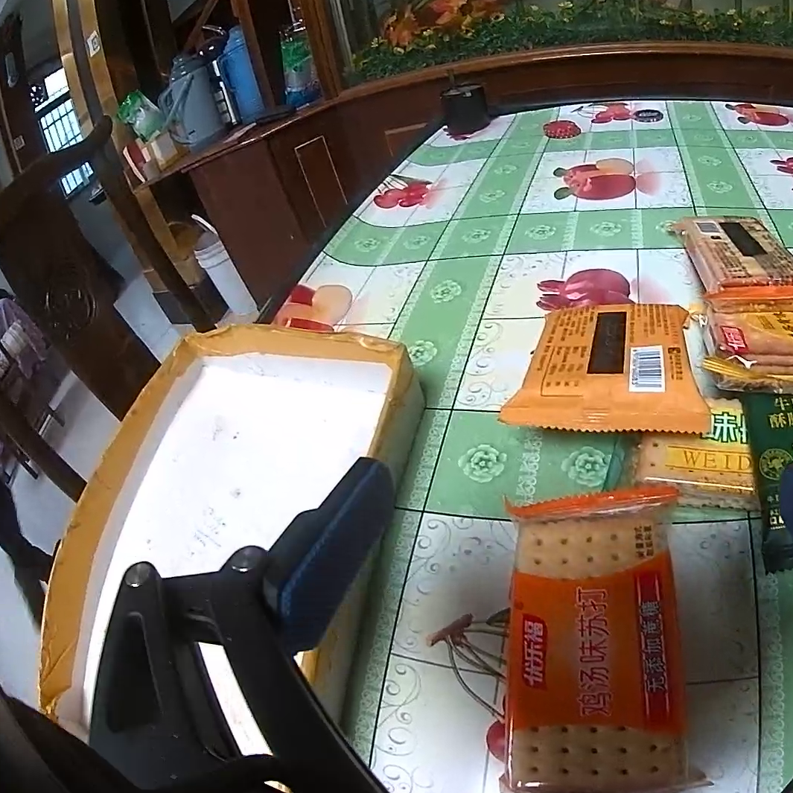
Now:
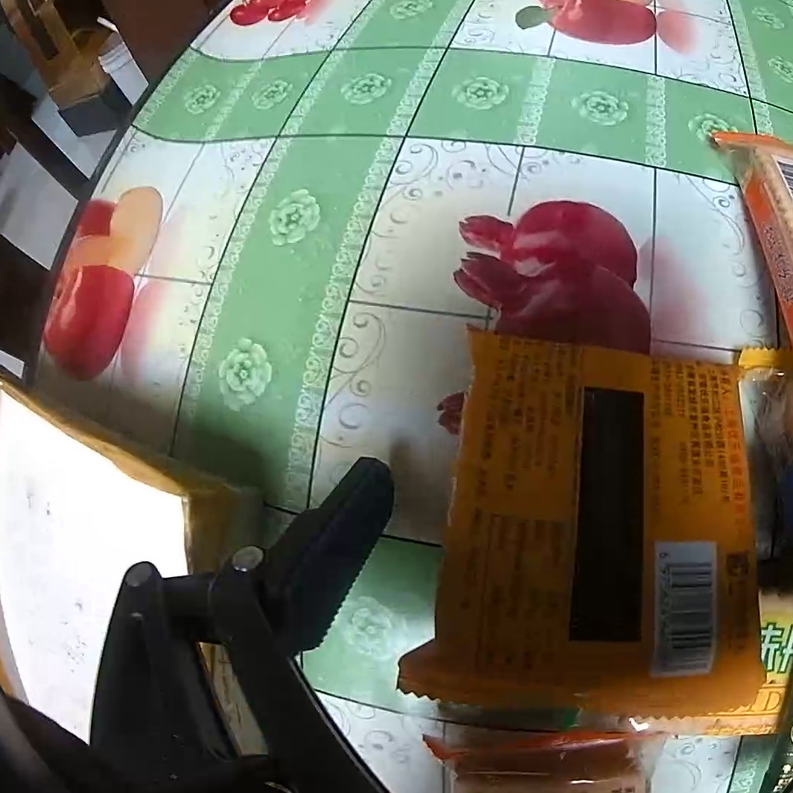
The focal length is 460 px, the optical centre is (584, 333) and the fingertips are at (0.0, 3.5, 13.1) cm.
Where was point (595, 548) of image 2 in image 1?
[601, 350]
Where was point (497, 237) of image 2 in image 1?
[557, 287]
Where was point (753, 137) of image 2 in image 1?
[686, 220]
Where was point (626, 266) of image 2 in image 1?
[624, 289]
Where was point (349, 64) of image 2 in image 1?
[463, 226]
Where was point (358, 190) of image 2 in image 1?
[481, 278]
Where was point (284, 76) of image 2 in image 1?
[423, 233]
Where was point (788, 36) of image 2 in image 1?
[723, 167]
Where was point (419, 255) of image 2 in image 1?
[517, 298]
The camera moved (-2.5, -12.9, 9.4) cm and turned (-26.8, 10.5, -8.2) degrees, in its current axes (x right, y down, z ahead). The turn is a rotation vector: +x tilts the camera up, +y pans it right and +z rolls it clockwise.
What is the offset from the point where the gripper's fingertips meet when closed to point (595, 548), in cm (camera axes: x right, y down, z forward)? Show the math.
In image 1: (601, 350)
Lens distortion: noticeable, but triangulation still works here
Without the rotation = (601, 350) rotated by (26.8, -10.5, 8.2) degrees = (526, 117)
Disparity in y = 117 - 548 = -431 px
Pixels from centre = 117 - 333 = -216 px
Depth = (focal length * move down - pixels from centre * move ahead) / disparity = (460 * (-12.9) - (-216) * 9.4) / (-431) = (-5934 - (-2030.4)) / (-431) = -3903.6 / (-431) = 9.1 cm
Right of the camera: about 0.2 cm
Down from the camera: about 4.6 cm
Offset = (right, down, depth) - fingertips = (0.2, 4.6, 9.1) - (0.0, 3.5, 13.1) = (0.2, 1.1, -4.0) cm
If I closed now, would that point be between the fingertips? maybe
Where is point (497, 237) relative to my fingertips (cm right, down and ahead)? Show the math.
In image 1: (557, 287)
Lens distortion: small
Without the rotation = (557, 287) rotated by (26.8, -10.5, 8.2) degrees = (482, 23)
Disparity in y = 23 - 237 = -214 px
Pixels from centre = 23 - 333 = -310 px
Depth = (focal length * move down - pixels from centre * move ahead) / disparity = (460 * (-12.9) - (-310) * 9.4) / (-214) = (-5934 - (-2914)) / (-214) = -3020 / (-214) = 14.1 cm
Right of the camera = (x - centre x) * depth / focal length = (497 - 584) * 14.1 / 460 = -2.7 cm
Down from the camera = (y - centre y) * depth / focal length = (237 - 333) * 14.1 / 460 = -2.9 cm
Offset = (right, down, depth) - fingertips = (-2.7, -2.9, 14.1) - (0.0, 3.5, 13.1) = (-2.7, -6.4, 1.0) cm
If I closed now, would that point be between the fingertips? no
